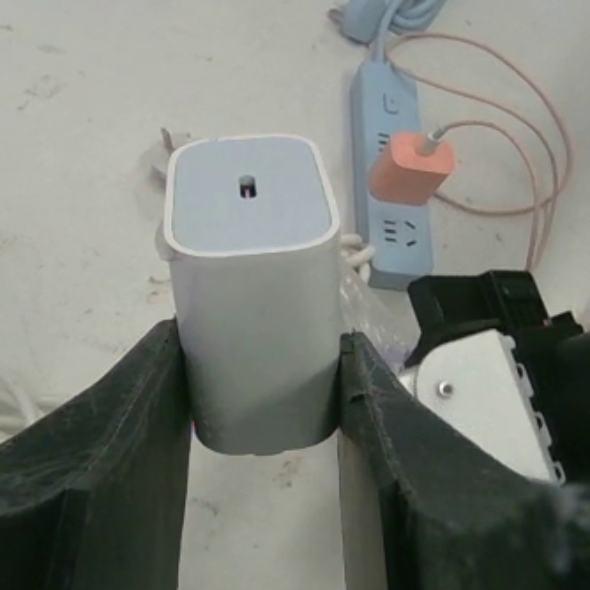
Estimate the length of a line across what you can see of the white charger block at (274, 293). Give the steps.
Real size ≈ 2.5 cm
Opposite edges: (174, 297), (338, 291)
Size in the image = √((338 - 174)² + (297 - 291)²) = 164 px
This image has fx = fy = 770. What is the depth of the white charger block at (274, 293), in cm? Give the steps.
Distance = focal length · real size / size in the image = 770 · 2.5 / 164 = 11.7 cm
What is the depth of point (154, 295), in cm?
46.3
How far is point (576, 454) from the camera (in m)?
0.303
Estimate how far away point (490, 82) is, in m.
0.626
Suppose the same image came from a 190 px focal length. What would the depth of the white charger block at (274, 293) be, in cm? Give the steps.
Distance = focal length · real size / size in the image = 190 · 2.5 / 164 = 2.9 cm
